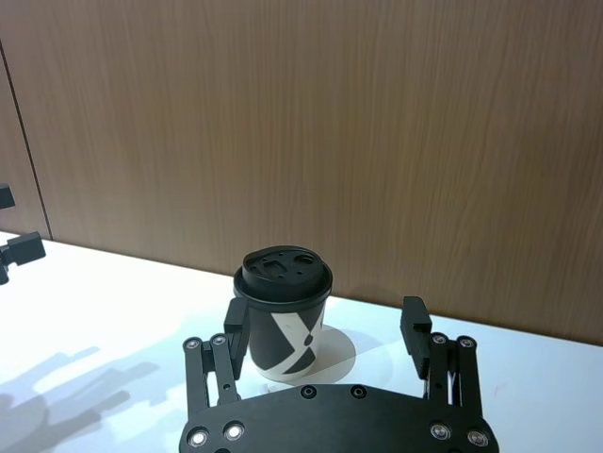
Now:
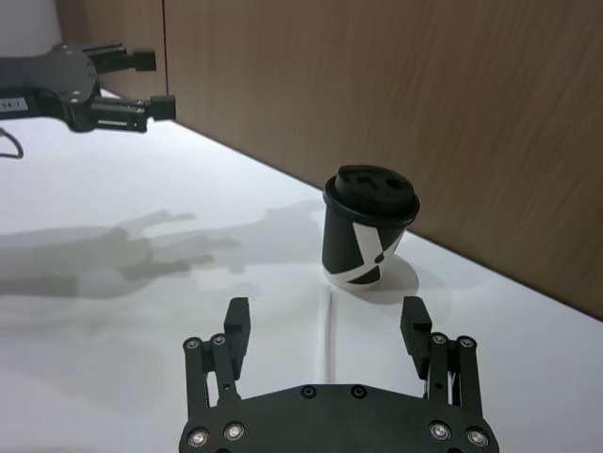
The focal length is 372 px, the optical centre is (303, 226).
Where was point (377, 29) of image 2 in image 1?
[248, 117]
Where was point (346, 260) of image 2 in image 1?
[276, 352]
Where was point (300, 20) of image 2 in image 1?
[172, 120]
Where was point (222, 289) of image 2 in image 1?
[146, 430]
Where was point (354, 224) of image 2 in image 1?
[273, 314]
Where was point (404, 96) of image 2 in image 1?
[290, 171]
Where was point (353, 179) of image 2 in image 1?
[261, 267]
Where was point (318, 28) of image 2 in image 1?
[192, 125]
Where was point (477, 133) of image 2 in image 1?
[365, 191]
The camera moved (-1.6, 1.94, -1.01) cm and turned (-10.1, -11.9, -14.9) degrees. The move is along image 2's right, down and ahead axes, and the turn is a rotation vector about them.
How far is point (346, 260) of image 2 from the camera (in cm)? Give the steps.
Same point in image 1: (276, 352)
Lens distortion: small
Corrected for the turn = (276, 352) rotated by (10.1, 11.9, 14.9) degrees = (330, 282)
Disparity in y = 282 − 260 = 22 px
Pixels from centre = 282 − 226 = 56 px
Depth = (focal length × move down − pixels from centre × move ahead) ÷ disparity = (372 × 1.94 − 56 × (-1.01)) ÷ 22 = (721.68 − (-56.56)) ÷ 22 = 778.24 ÷ 22 = 35.4 cm
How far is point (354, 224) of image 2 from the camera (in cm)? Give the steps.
Same point in image 1: (273, 314)
Lens distortion: small
Corrected for the turn = (273, 314) rotated by (10.1, 11.9, 14.9) degrees = (337, 247)
Disparity in y = 247 − 224 = 23 px
Pixels from centre = 247 − 226 = 21 px
Depth = (focal length × move down − pixels from centre × move ahead) ÷ disparity = (372 × 1.94 − 21 × (-1.01)) ÷ 23 = (721.68 − (-21.21)) ÷ 23 = 742.89 ÷ 23 = 32.3 cm
